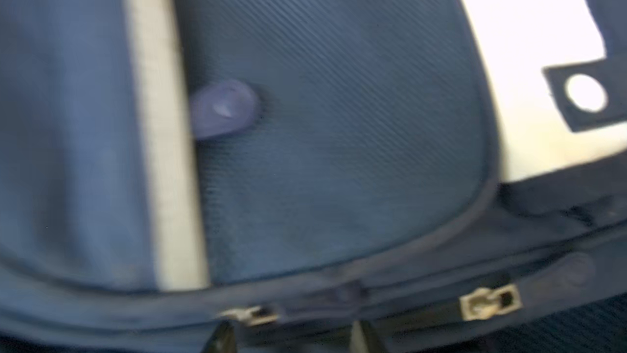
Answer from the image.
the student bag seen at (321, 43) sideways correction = right by 11 mm
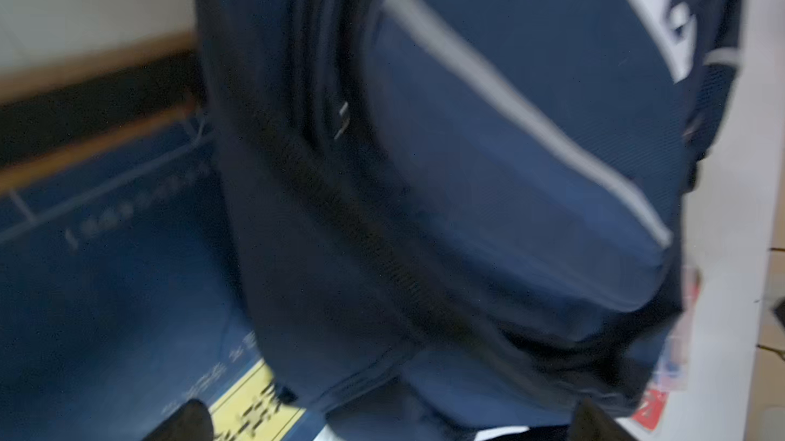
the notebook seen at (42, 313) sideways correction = left by 98 mm
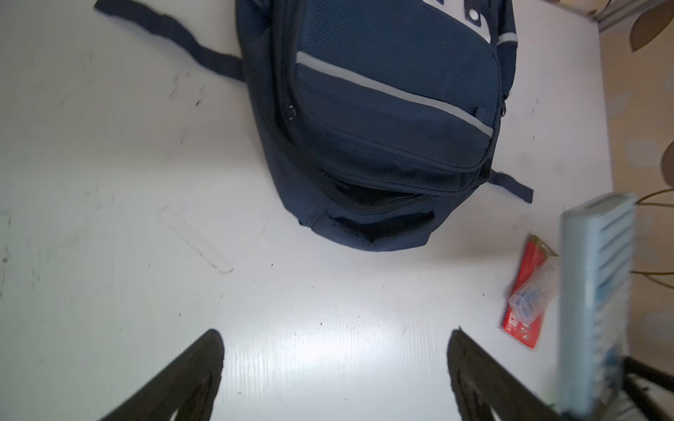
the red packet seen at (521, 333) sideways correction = right by 303 mm
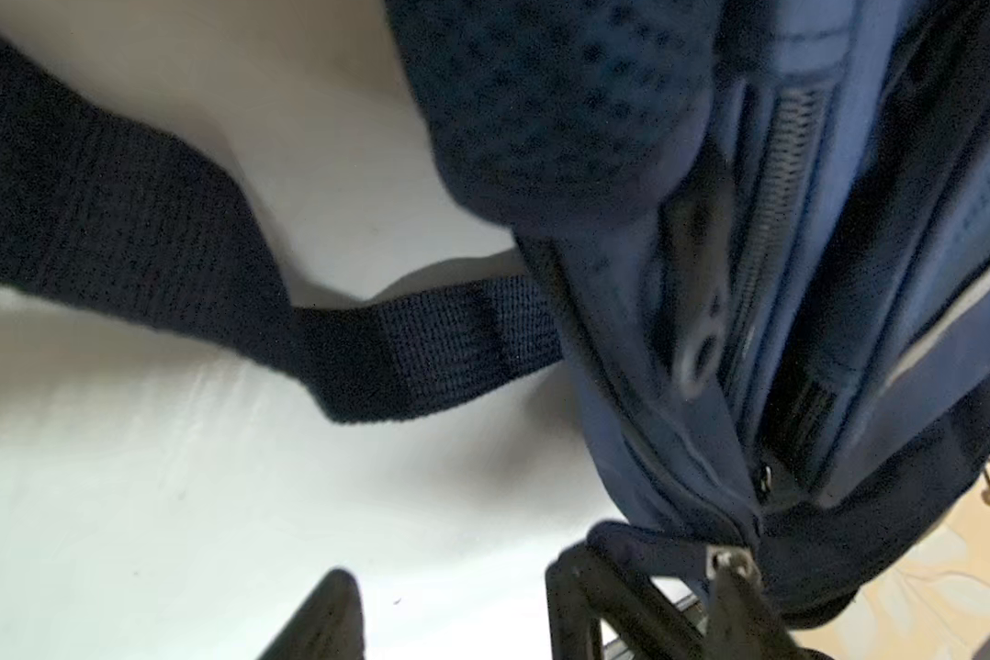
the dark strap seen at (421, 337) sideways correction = left by 25 mm
